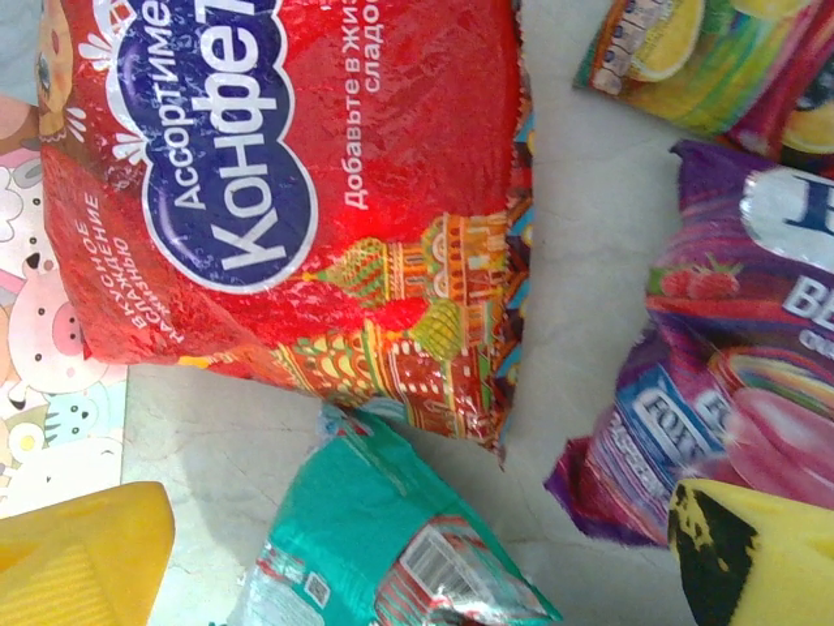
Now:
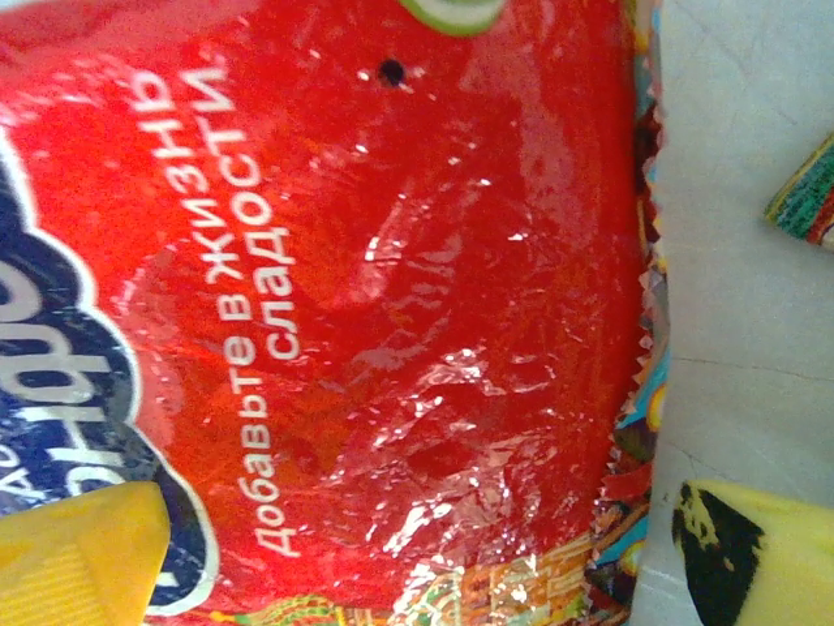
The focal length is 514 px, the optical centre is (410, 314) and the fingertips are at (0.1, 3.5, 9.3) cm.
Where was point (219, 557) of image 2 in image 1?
[317, 223]
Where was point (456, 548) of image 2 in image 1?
[445, 202]
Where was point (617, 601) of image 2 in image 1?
[522, 261]
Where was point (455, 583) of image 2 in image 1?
[444, 224]
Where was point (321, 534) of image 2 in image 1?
[380, 191]
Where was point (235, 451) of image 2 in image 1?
[341, 143]
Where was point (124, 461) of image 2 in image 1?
[267, 169]
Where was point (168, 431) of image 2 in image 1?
[305, 136]
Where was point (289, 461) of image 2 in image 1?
[370, 146]
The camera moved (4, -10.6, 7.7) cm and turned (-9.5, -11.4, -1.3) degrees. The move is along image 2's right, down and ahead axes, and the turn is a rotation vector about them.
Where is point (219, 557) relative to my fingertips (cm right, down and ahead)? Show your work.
In image 1: (317, 223)
Lens distortion: small
With the camera's turn undone = (317, 223) rotated by (9.5, 11.4, 1.3) degrees = (422, 133)
Shift in y = 133 − 557 = -424 px
Pixels from centre = 133 − 314 = -181 px
Depth = (focal length × move down − pixels from centre × move ahead) / shift = (514 × (-10.6) − (-181) × 7.7) / (-424) = (-5448.4 − (-1393.7)) / (-424) = -4054.7 / (-424) = 9.6 cm
Right of the camera = (x − centre x) × depth / focal length = (219 − 410) × 9.6 / 514 = -3.6 cm
Down from the camera = (y − centre y) × depth / focal length = (557 − 314) × 9.6 / 514 = 4.5 cm
From the fingertips = (right, down, depth) − fingertips = (-3.6, 4.5, 9.6) − (0.1, 3.5, 9.3) = (-3.7, 1.0, 0.3) cm
Would the fingertips close on that exact spot? maybe
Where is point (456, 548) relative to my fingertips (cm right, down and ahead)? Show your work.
In image 1: (445, 202)
Lens distortion: small
With the camera's turn undone = (445, 202) rotated by (9.5, 11.4, 1.3) degrees = (559, 104)
Shift in y = 104 − 548 = -444 px
Pixels from centre = 104 − 314 = -210 px
Depth = (focal length × move down − pixels from centre × move ahead) / shift = (514 × (-10.6) − (-210) × 7.7) / (-444) = (-5448.4 − (-1617)) / (-444) = -3831.4 / (-444) = 8.6 cm
Right of the camera = (x − centre x) × depth / focal length = (456 − 410) × 8.6 / 514 = 0.8 cm
Down from the camera = (y − centre y) × depth / focal length = (548 − 314) × 8.6 / 514 = 3.9 cm
From the fingertips = (right, down, depth) − fingertips = (0.8, 3.9, 8.6) − (0.1, 3.5, 9.3) = (0.7, 0.4, -0.7) cm
Would the fingertips close on that exact spot? yes
